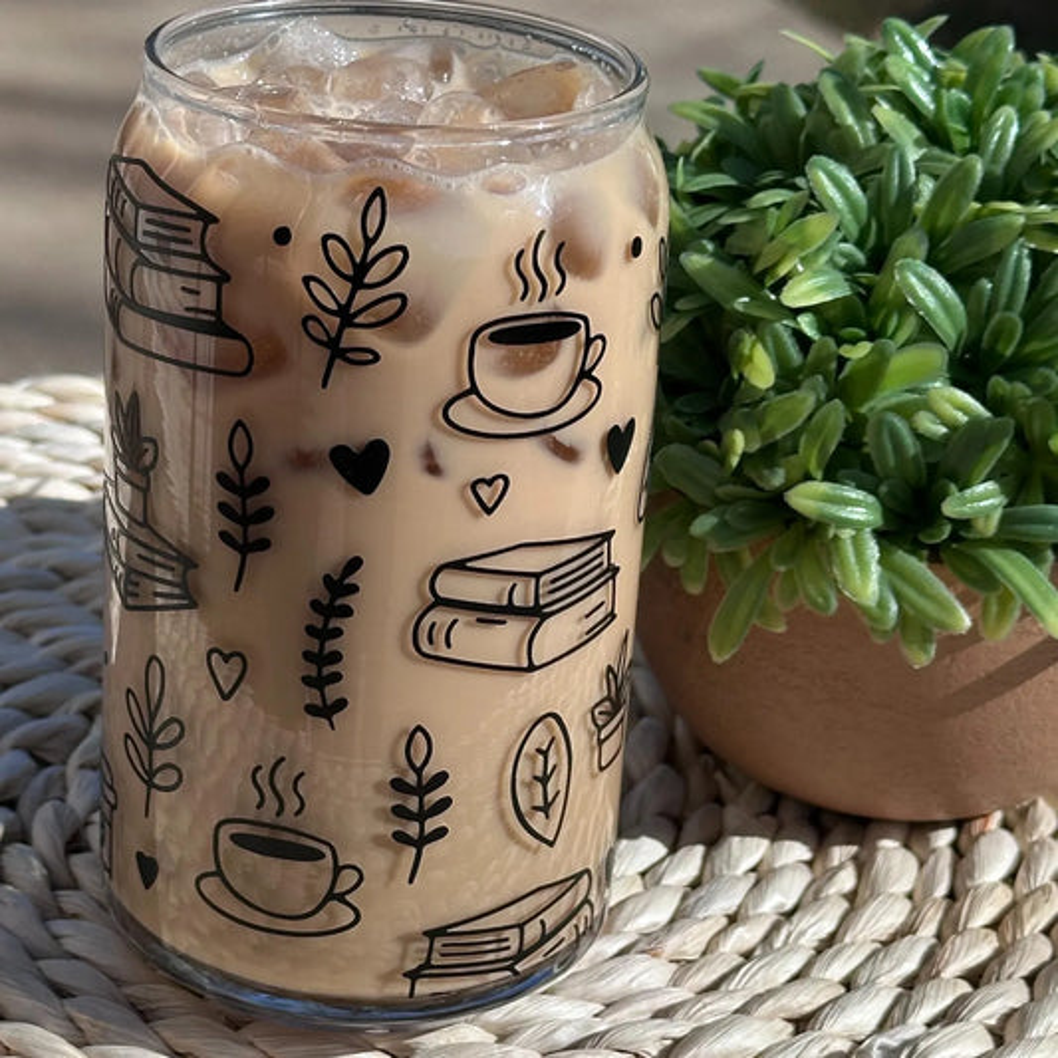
Looking at this photo, what's the depth of the glass base?
1: 24 cm
2: 45 cm
3: 13 cm
4: 86 cm
-> 2
Is the green artificial plant @ (x=866, y=342) out past 20 cm from the camera?
1: Yes
2: No
-> 1
Estimate the camera's range to the spot at pixel (x=989, y=749).
1: 49 cm
2: 25 cm
3: 99 cm
4: 199 cm
-> 1
Give the depth of the spot at pixel (x=870, y=421) relative to the camera.
1: 12 cm
2: 46 cm
3: 6 cm
4: 23 cm
-> 2
Distance of the spot at pixel (x=931, y=830) from camera < 40 cm?
1: Yes
2: No
-> 2
How long would a straight line from the glass base @ (x=342, y=1009) to the spot at pixel (x=870, y=421) be?
1: 12 cm
2: 4 cm
3: 7 cm
-> 1
